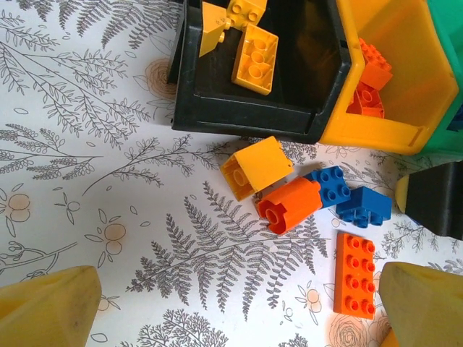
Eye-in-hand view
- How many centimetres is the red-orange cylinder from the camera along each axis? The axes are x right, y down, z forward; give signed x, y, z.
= (4.0, 2.3, 20.2)
